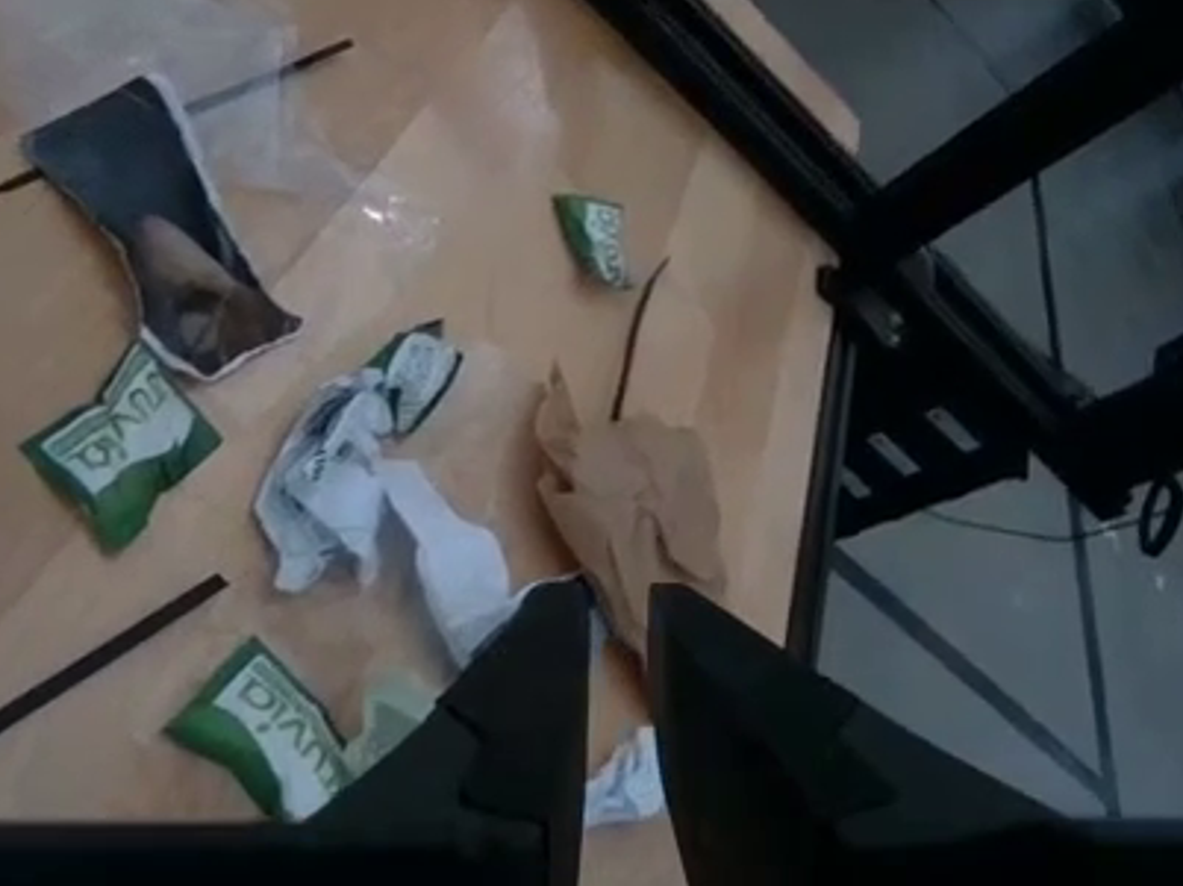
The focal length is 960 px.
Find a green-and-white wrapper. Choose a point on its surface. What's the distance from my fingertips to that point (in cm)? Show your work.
Where the fingertips would meet: pixel (625, 630), depth ≈ 11.0 cm
Green-and-white wrapper: pixel (251, 722), depth ≈ 23.9 cm
Ahead = object depth - fingertip depth = 23.9 - 11.0 = 12.9 cm
Right of the fingertips ≈ -8.2 cm
Down from the fingertips ≈ 4.6 cm
Straight-line distance = sqrt(ahead^2 + right^2 + down^2) = sqrt(12.9^2 + (-8.2)^2 + 4.6^2) = 16.0 cm
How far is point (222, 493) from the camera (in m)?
0.269
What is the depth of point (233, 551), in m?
0.264
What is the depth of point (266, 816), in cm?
23.9
